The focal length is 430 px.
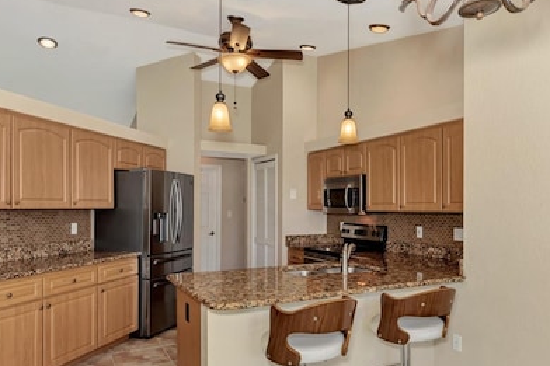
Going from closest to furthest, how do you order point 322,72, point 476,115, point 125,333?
point 476,115, point 125,333, point 322,72

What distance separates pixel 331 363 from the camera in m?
2.71

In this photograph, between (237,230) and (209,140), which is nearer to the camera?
(209,140)

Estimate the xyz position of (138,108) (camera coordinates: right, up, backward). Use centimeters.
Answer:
(-172, 93, -553)

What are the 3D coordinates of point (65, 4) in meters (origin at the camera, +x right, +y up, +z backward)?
(-1.75, 1.47, -3.71)

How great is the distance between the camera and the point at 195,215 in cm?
526

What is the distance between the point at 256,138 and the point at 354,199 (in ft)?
6.92

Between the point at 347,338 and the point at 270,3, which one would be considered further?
the point at 270,3

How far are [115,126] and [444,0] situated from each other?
3.29 m

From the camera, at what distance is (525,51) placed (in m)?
2.61

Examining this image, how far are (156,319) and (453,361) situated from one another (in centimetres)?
300

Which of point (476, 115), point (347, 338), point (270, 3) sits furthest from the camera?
point (270, 3)

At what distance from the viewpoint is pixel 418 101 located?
435 centimetres

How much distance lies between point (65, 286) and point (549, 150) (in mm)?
3621

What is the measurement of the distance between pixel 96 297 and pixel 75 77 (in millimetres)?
2853

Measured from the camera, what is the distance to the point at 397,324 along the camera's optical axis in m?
2.42

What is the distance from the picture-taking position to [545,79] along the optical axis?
249 centimetres

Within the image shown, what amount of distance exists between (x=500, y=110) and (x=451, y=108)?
84 centimetres

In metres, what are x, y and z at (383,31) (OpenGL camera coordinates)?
(1.04, 1.44, -4.19)

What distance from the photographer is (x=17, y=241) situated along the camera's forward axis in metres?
3.84

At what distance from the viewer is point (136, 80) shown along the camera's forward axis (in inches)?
221

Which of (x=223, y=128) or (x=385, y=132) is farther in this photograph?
(x=385, y=132)

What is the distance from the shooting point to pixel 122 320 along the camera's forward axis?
419 cm
